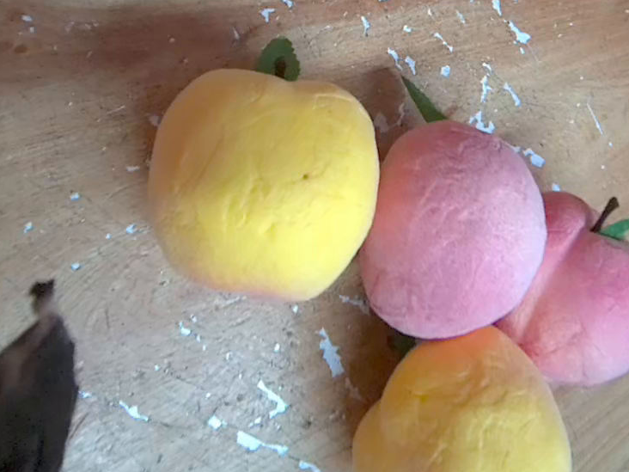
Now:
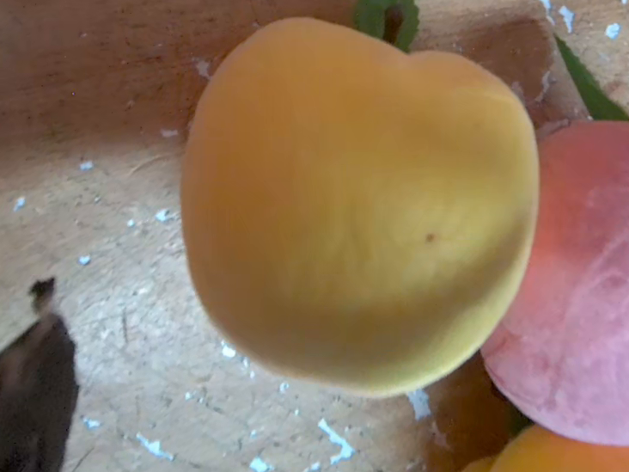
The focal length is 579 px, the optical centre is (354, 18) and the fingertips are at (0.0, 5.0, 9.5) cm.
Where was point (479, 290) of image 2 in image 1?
[339, 212]
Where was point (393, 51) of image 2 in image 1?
[277, 79]
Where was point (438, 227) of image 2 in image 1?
[310, 171]
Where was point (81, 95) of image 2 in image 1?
[69, 146]
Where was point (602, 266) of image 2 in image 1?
[425, 203]
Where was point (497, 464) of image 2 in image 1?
[388, 378]
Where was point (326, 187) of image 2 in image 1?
[240, 155]
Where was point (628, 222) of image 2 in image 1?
[438, 173]
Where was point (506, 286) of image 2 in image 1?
[358, 212]
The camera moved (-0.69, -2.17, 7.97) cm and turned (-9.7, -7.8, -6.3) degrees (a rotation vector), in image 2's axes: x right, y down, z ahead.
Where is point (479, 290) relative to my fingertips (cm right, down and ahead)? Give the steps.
In image 1: (339, 212)
Lens distortion: small
With the camera's turn undone = (339, 212) rotated by (9.7, 7.8, 6.3) degrees = (402, 110)
Shift in y = 110 - 290 = -180 px
Pixels from centre = 110 - 18 = 92 px
Depth = (focal length * move down - pixels from centre * move ahead) / shift = (579 * (-2.17) - 92 * 7.97) / (-180) = (-1256.43 - 733.24) / (-180) = -1989.67 / (-180) = 11.1 cm
Right of the camera ≈ 2.4 cm
Down from the camera ≈ 4.9 cm
From the fingertips = (right, down, depth) - fingertips = (2.4, 4.9, 11.1) - (0.0, 5.0, 9.5) = (2.4, -0.1, 1.6) cm
If I closed now, would that point be between the fingertips? maybe
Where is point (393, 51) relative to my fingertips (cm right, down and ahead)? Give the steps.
In image 1: (277, 79)
Lens distortion: small
With the camera's turn undone = (277, 79) rotated by (9.7, 7.8, 6.3) degrees = (356, -24)
Shift in y = -24 - 51 = -75 px
Pixels from centre = -24 - 18 = -42 px
Depth = (focal length * move down - pixels from centre * move ahead) / shift = (579 * (-2.17) - (-42) * 7.97) / (-75) = (-1256.43 - (-334.74)) / (-75) = -921.69 / (-75) = 12.3 cm
Right of the camera = (x - centre x) * depth / focal length = (393 - 354) * 12.3 / 579 = 0.8 cm
Down from the camera = (y - centre y) * depth / focal length = (51 - 18) * 12.3 / 579 = 0.7 cm
From the fingertips = (right, down, depth) - fingertips = (0.8, 0.7, 12.3) - (0.0, 5.0, 9.5) = (0.8, -4.3, 2.8) cm
If I closed now, would that point be between the fingertips? no
